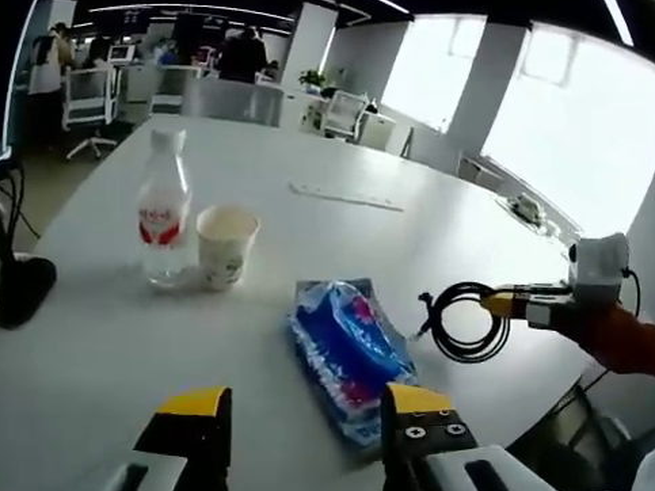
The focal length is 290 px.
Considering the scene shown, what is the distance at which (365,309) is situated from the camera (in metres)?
0.331

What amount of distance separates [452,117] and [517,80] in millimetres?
986

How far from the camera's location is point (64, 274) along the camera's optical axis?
0.771ft

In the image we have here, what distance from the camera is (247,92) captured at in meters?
1.042

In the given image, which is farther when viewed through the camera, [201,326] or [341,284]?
[341,284]

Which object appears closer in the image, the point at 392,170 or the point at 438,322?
the point at 438,322

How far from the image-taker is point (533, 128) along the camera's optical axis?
2086mm

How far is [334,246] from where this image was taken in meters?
0.471

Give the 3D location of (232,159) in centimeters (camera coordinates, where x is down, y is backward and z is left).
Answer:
(-21.6, -65.9, 23.1)

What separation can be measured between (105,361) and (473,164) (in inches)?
107.99

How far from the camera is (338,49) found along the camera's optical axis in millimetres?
5504

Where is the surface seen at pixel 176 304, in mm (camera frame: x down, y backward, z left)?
(63, -275, 163)

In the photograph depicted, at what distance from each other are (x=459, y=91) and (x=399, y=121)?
3.652 feet

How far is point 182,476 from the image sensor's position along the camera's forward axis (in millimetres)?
46

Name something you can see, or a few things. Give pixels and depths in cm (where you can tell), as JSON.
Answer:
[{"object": "blue tissue pack", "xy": [342, 353], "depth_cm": 26.2}, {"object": "coiled black cable", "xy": [463, 323]}]

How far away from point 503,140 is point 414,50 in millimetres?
2253

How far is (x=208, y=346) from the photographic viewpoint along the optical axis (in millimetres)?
249

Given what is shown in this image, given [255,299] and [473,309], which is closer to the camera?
[255,299]
